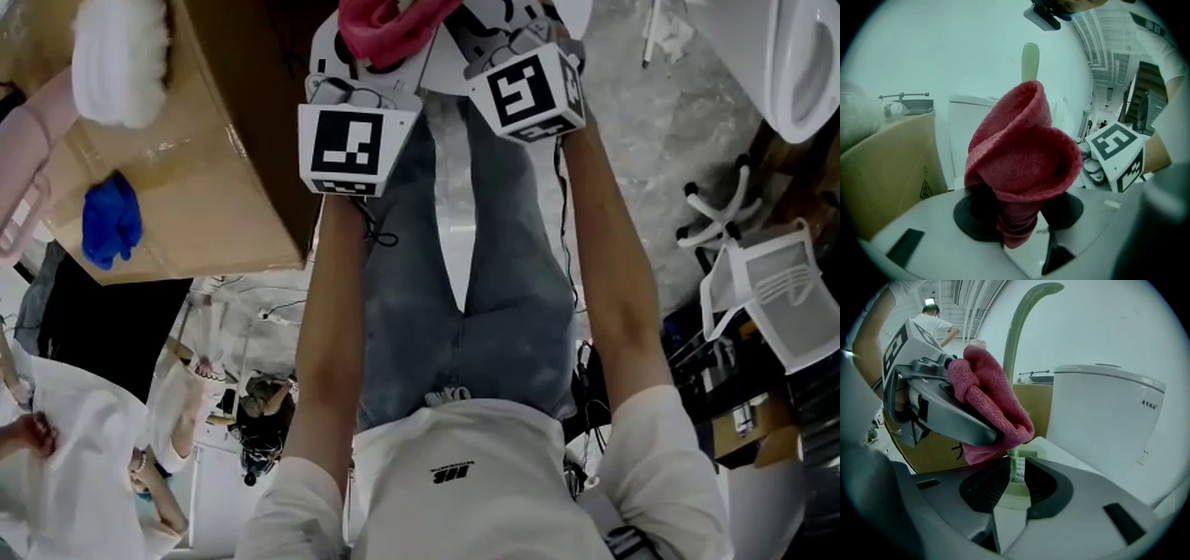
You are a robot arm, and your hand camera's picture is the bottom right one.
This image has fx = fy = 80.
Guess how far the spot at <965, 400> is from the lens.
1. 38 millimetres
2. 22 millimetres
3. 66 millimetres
3
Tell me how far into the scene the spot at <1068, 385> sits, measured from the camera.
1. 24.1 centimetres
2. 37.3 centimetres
1
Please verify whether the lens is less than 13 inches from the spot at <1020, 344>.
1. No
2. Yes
1
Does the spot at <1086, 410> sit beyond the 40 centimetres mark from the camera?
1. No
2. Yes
1
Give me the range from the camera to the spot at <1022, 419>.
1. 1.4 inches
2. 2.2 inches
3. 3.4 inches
3
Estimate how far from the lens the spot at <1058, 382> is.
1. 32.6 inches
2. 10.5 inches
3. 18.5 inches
2
